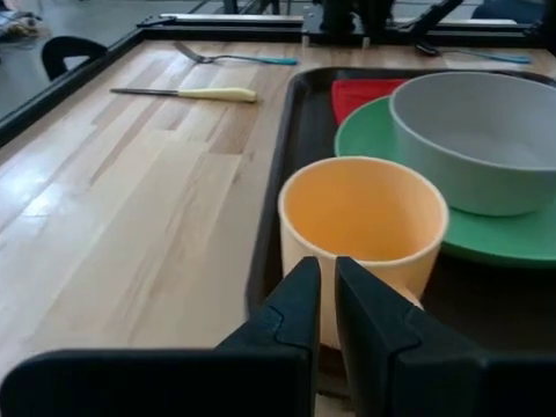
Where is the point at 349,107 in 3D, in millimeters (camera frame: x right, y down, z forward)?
(90, -127, 469)

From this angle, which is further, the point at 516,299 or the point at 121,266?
the point at 121,266

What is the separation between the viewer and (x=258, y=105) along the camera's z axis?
500mm

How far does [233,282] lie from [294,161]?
156 millimetres

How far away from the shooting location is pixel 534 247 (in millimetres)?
271

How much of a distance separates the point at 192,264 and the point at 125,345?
0.243 feet

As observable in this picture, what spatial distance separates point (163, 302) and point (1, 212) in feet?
0.663

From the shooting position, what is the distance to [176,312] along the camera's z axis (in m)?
0.261

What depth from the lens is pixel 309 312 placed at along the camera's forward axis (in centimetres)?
7.2

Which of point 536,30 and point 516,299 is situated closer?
point 516,299

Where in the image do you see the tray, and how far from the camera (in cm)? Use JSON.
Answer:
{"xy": [503, 319], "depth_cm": 23.8}

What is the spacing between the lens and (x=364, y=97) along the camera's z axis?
485mm

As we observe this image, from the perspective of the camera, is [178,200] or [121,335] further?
[178,200]

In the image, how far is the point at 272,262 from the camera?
271 millimetres

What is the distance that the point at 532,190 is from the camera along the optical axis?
0.855ft

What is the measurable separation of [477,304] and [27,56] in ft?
13.745

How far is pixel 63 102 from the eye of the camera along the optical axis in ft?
1.745

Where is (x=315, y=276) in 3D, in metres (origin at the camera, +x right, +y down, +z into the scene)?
(0.009, 0.017, 0.091)
